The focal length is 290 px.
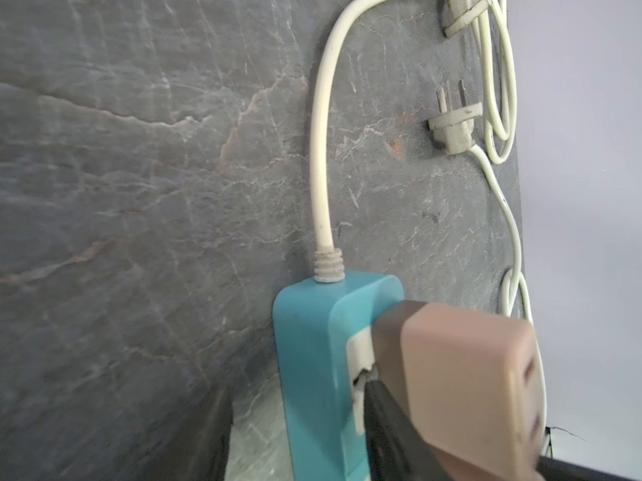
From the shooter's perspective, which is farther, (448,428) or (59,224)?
(448,428)

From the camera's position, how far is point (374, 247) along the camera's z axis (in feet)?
0.56

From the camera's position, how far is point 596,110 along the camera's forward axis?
0.40 m

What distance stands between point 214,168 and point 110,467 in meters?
0.09

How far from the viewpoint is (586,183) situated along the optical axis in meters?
0.41

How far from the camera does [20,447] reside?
2.50 inches

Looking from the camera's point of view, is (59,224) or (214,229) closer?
(59,224)

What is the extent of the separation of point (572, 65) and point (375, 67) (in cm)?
39.0

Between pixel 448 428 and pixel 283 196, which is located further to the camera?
pixel 283 196

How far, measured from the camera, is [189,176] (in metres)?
0.09

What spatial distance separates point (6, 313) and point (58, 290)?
0.01 metres

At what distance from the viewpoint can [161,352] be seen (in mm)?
87

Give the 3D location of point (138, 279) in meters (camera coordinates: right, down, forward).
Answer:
(-0.055, 0.011, 0.082)

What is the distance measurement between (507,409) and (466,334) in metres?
0.02

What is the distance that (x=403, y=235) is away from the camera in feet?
0.63

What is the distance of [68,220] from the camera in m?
0.07

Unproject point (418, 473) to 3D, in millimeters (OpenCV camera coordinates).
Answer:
(20, 45, 63)

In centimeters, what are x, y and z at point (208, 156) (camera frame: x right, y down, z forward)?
(-4.0, -2.8, 9.9)

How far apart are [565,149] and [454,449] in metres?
0.46

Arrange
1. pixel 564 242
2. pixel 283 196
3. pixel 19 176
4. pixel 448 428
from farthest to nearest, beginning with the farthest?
pixel 564 242
pixel 283 196
pixel 448 428
pixel 19 176

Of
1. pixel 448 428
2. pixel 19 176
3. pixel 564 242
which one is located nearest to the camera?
pixel 19 176

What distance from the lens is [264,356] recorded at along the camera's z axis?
11.4cm

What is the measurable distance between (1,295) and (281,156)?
0.314 ft
